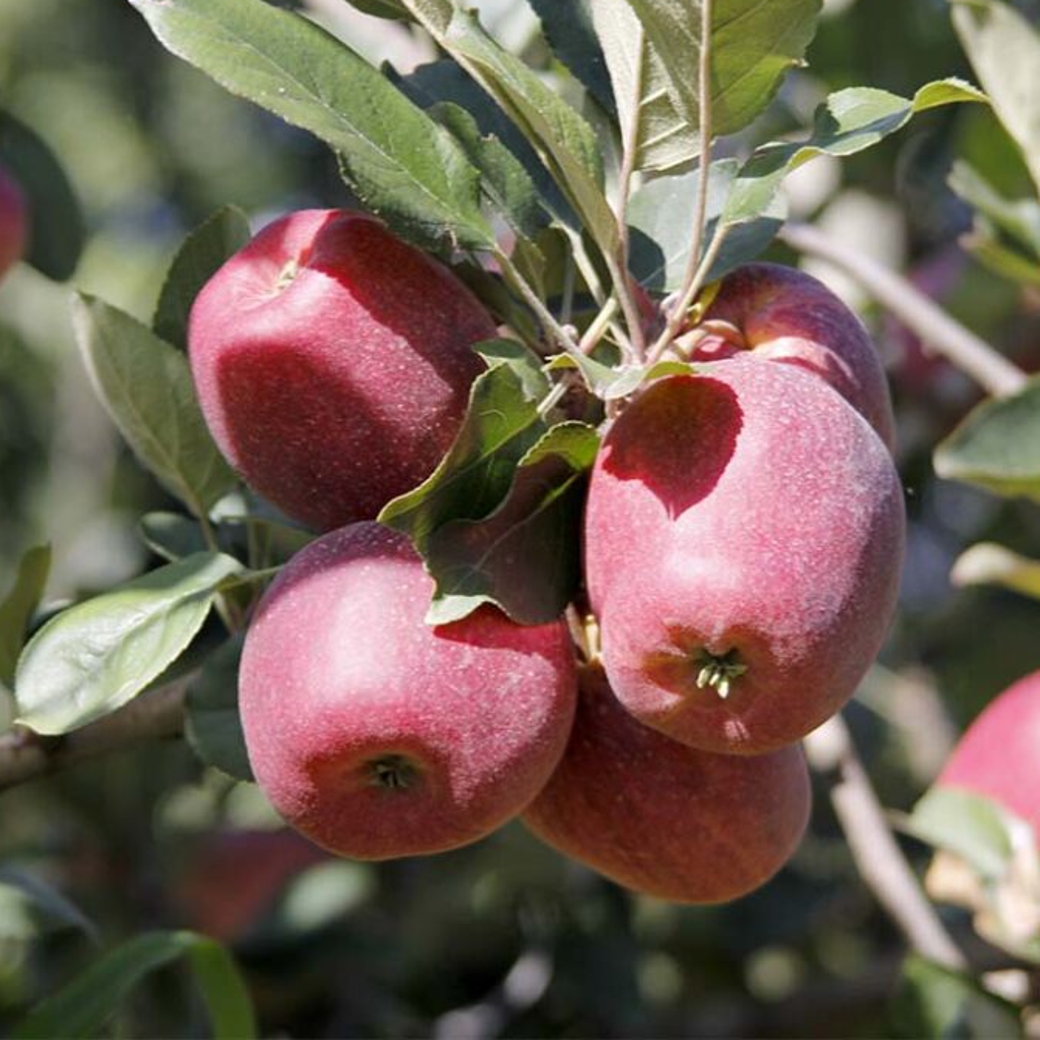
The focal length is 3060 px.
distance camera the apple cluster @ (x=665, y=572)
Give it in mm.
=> Looks like 567 mm.
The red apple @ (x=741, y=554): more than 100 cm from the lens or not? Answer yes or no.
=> No
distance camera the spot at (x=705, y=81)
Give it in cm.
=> Looks like 58.9 cm.
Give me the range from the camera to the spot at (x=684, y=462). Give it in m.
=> Roughly 0.576 m from the viewpoint.
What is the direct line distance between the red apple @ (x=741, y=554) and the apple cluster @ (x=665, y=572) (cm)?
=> Somewhere around 1.5 cm.
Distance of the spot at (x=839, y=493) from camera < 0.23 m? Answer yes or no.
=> No
